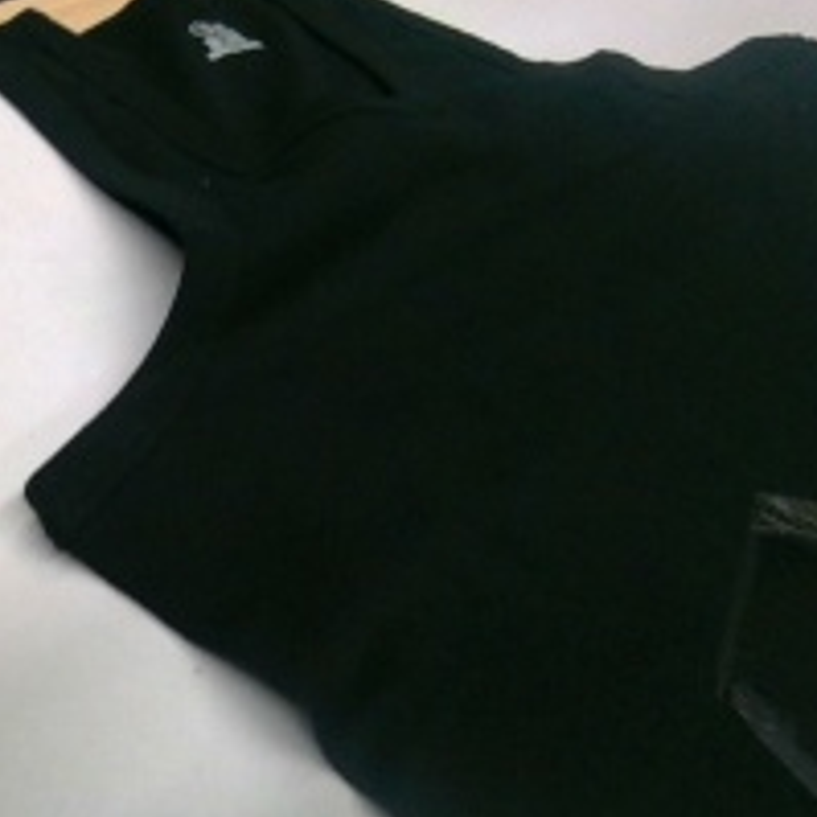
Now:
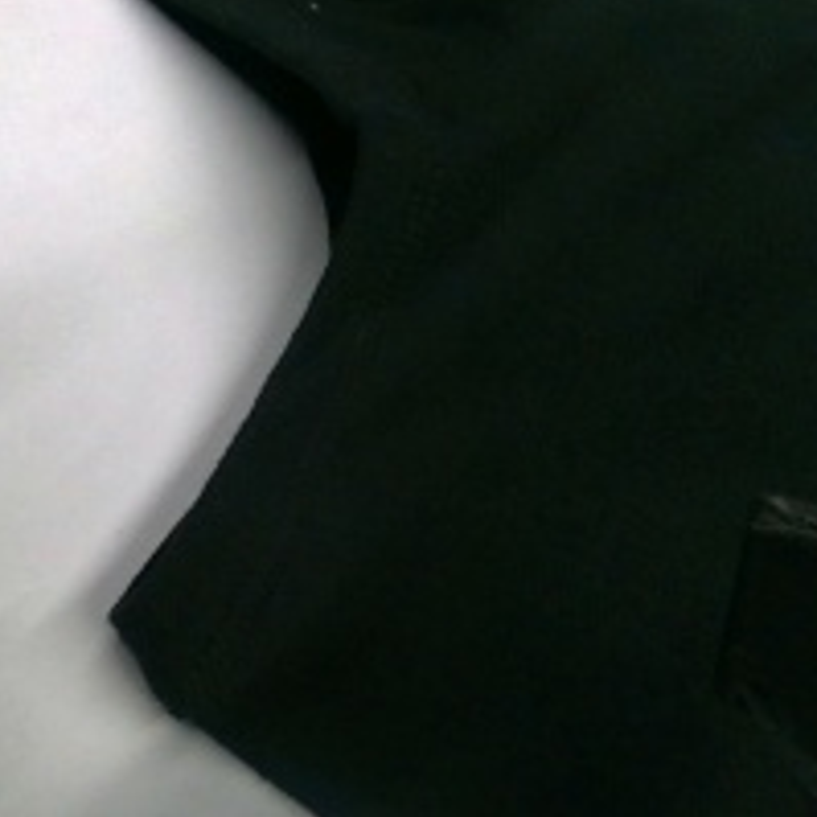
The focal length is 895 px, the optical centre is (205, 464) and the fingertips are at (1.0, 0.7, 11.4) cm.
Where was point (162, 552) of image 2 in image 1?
[57, 456]
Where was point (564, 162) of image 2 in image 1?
[369, 253]
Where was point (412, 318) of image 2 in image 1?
[234, 343]
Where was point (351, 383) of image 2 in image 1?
[184, 377]
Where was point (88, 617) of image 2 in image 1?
[1, 484]
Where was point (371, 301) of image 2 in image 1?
[202, 332]
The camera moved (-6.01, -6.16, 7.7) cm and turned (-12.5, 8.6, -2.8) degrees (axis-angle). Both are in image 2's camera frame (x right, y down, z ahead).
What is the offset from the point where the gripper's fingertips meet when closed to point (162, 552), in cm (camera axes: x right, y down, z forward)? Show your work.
Same point in image 1: (57, 456)
Lens distortion: small
With the camera's turn undone = (57, 456) rotated by (12.5, -8.6, 2.8) degrees = (-87, 241)
Disparity in y = 241 - 552 = -311 px
Pixels from centre = 241 - 464 = -223 px
Depth = (focal length · move down - pixels from centre · move ahead) / disparity = (895 · (-6.16) - (-223) · 7.7) / (-311) = (-5513.2 - (-1717.1)) / (-311) = -3796.1 / (-311) = 12.2 cm
Right of the camera = (x - centre x) · depth / focal length = (162 - 205) · 12.2 / 895 = -0.6 cm
Down from the camera = (y - centre y) · depth / focal length = (552 - 464) · 12.2 / 895 = 1.2 cm
Offset = (right, down, depth) - fingertips = (-0.6, 1.2, 12.2) - (1.0, 0.7, 11.4) = (-1.6, 0.5, 0.8) cm
Would closing now pinch that exact spot? maybe
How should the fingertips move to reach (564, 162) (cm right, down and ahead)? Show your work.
Same point in image 1: (369, 253)
Lens distortion: small
With the camera's turn undone = (369, 253) rotated by (12.5, -8.6, 2.8) degrees = (255, 43)
Disparity in x = 255 - 564 = -309 px
Pixels from centre = 255 - 205 = 50 px
Depth = (focal length · move right - pixels from centre · move ahead) / disparity = (895 · (-6.01) - 50 · 7.7) / (-309) = (-5378.95 - 385) / (-309) = -5763.95 / (-309) = 18.7 cm
Right of the camera = (x - centre x) · depth / focal length = (564 - 205) · 18.7 / 895 = 7.5 cm
Down from the camera = (y - centre y) · depth / focal length = (162 - 464) · 18.7 / 895 = -6.3 cm
Offset = (right, down, depth) - fingertips = (7.5, -6.3, 18.7) - (1.0, 0.7, 11.4) = (6.5, -7.0, 7.3) cm
Would closing now pinch that exact spot? no
